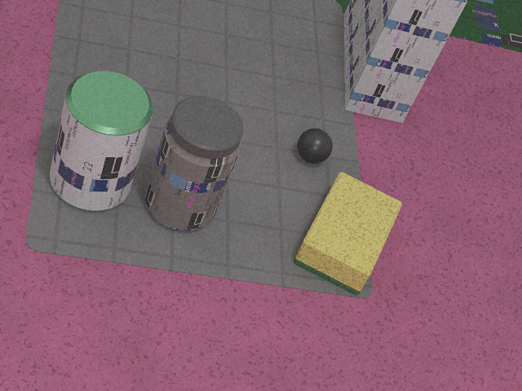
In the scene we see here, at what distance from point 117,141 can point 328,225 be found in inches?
8.42

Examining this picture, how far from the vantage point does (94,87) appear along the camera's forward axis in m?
0.961

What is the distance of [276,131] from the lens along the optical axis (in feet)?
3.758

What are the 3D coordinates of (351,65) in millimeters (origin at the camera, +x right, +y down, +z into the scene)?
(96, -138, 1205)

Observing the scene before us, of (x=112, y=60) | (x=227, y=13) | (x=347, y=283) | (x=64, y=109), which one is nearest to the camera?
(x=64, y=109)

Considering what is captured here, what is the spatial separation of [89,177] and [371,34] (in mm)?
344

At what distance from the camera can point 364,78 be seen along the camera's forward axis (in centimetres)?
115.8

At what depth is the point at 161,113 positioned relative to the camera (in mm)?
1118

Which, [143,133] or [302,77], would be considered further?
[302,77]

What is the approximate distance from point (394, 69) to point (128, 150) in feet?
1.052

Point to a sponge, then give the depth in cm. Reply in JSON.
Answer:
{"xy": [348, 234], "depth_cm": 103.5}

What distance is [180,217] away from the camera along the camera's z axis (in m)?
1.009

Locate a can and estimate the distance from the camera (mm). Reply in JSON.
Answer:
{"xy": [99, 140], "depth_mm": 942}

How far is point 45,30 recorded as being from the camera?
114.9 centimetres

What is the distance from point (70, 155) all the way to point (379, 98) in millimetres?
360

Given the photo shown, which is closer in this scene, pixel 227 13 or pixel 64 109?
pixel 64 109

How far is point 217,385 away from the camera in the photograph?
3.077 ft

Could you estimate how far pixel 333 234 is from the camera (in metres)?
1.031

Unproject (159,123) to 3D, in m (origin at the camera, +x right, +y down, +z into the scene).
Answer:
(-0.099, -0.070, 1.109)
